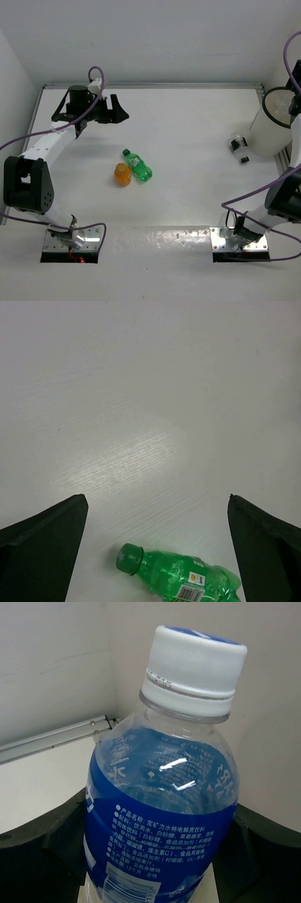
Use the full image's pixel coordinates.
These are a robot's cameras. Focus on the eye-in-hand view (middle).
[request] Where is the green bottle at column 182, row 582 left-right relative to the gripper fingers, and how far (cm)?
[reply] Right: 2.3cm.
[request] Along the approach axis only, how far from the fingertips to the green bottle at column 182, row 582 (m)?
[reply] 0.011m.
